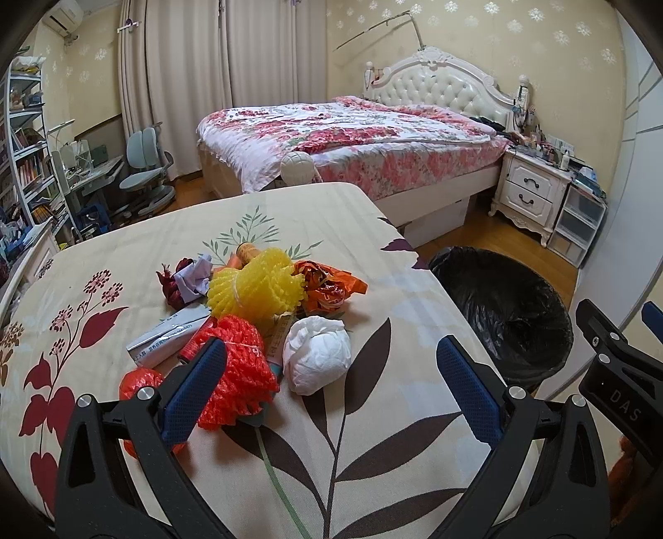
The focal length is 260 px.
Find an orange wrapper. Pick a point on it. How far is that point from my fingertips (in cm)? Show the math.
Where the fingertips would meet: at (332, 334), depth ~ 13.1 cm
Orange wrapper: at (327, 287), depth ~ 19.5 cm
Forward = object depth - fingertip depth = 19.5 - 13.1 = 6.4 cm
Right of the fingertips ~ -0.3 cm
Down from the fingertips ~ -2.0 cm
Distance = sqrt(forward**2 + right**2 + down**2) = sqrt(6.4**2 + (-0.3)**2 + (-2.0)**2) = 6.7 cm
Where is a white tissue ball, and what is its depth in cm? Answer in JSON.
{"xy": [316, 348], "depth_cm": 15.8}
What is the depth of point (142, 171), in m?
1.841
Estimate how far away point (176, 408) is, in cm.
6.3
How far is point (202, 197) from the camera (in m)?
2.037
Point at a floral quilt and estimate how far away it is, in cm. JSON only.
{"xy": [385, 150], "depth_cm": 80.9}
